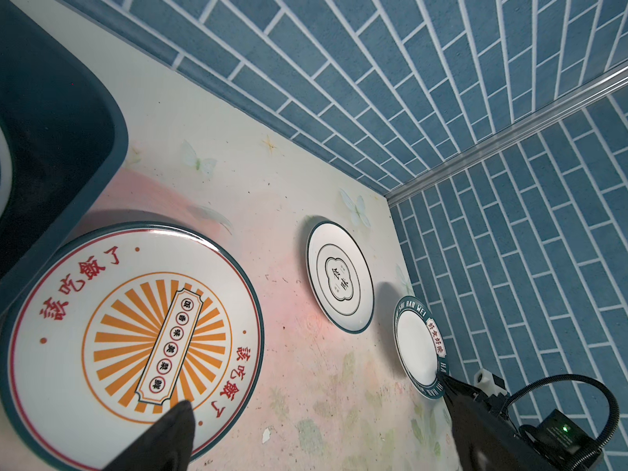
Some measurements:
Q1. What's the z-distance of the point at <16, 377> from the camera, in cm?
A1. approx. 15.0 centimeters

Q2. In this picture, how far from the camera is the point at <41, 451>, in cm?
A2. approx. 14.3 centimeters

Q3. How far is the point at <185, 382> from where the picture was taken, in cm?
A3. approx. 21.8 centimeters

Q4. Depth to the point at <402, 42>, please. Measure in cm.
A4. approx. 40.5 centimeters

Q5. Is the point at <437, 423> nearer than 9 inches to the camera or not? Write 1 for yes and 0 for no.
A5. 0

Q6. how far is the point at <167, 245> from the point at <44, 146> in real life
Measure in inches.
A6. approx. 4.0 inches

